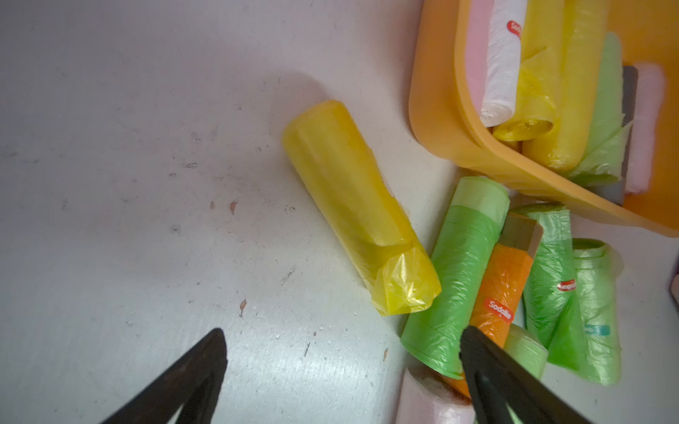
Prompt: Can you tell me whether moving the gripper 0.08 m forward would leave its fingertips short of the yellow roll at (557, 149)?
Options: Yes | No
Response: Yes

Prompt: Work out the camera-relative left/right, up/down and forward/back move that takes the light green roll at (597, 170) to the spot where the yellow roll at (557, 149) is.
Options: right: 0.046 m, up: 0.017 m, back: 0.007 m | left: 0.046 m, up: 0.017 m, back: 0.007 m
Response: left: 0.046 m, up: 0.017 m, back: 0.007 m

